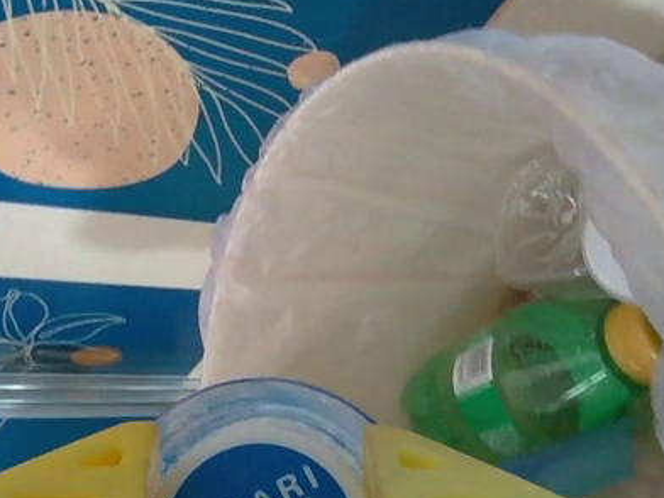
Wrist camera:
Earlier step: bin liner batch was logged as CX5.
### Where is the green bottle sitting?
inside the lined bin

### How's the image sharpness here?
It's a bit soft and grainy, but the main objects are still recognisable.

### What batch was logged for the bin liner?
CX5

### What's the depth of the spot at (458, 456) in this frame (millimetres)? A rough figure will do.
Looking through the camera, the spot at (458, 456) is about 84 millimeters away.

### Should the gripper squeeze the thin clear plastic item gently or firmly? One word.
Gently

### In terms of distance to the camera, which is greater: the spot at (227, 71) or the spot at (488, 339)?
Comparing the spot at (227, 71) with the spot at (488, 339), the object at greater depth is the spot at (227, 71).

